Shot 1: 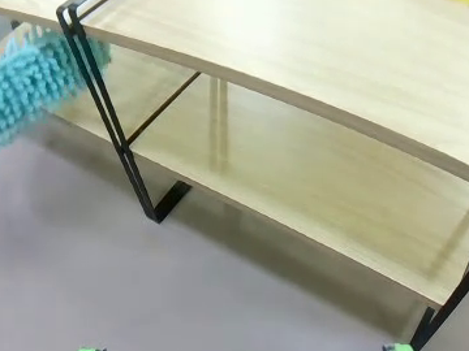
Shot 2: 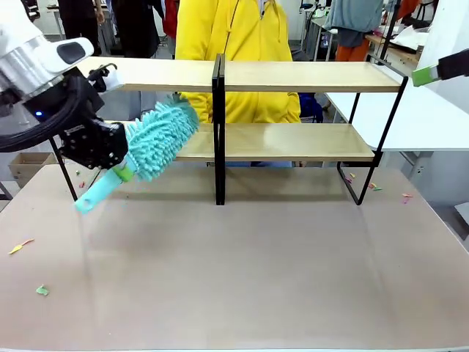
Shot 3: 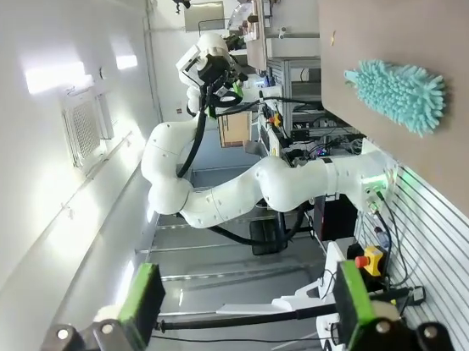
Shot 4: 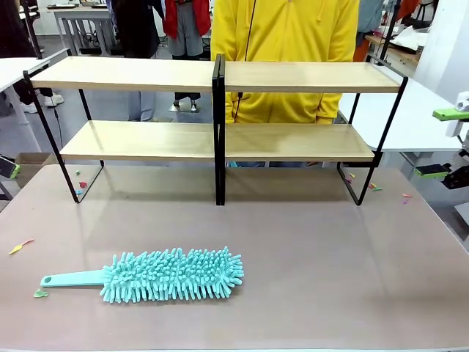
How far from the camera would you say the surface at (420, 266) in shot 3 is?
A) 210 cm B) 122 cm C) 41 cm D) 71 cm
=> D
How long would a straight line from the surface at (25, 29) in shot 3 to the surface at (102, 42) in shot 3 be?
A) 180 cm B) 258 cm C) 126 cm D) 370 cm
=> A
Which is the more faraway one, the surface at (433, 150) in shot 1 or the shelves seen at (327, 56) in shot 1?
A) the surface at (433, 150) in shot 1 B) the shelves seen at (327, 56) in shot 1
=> B
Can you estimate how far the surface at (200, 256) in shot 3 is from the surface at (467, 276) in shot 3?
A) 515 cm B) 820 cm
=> A
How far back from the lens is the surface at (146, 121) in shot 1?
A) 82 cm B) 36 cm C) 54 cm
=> C
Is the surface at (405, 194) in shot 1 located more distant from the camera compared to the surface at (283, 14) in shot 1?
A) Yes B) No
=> A
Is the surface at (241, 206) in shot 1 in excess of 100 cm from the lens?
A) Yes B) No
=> B
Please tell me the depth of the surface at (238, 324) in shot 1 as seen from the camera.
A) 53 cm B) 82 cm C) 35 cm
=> A
